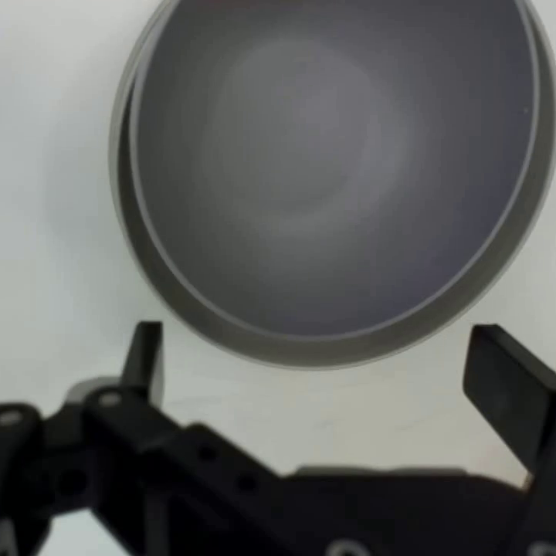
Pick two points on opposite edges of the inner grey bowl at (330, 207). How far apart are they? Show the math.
Actual span ≈ 22.4 cm
Edges: (113, 182), (546, 184)
Span in pixels = sqrt((546 - 113)^2 + (184 - 182)^2) = 433 px
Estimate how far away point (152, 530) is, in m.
0.10
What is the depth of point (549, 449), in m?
0.09
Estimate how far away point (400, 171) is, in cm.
32.6
